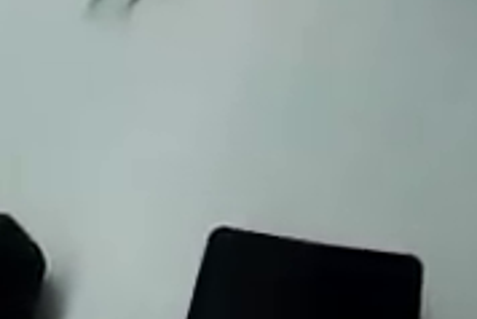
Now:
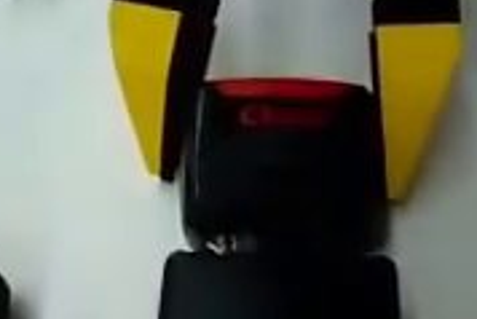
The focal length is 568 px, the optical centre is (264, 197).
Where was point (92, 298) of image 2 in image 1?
[124, 286]
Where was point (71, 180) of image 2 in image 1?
[119, 177]
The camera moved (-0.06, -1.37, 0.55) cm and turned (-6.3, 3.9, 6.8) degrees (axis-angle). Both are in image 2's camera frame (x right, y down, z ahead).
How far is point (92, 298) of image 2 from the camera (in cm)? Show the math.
Same point in image 1: (124, 286)
Lens distortion: too large to triangulate
Depth by eye ≈ 14.2 cm
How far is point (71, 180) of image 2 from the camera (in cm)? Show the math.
Same point in image 1: (119, 177)
Lens distortion: too large to triangulate
Depth by eye ≈ 15.9 cm
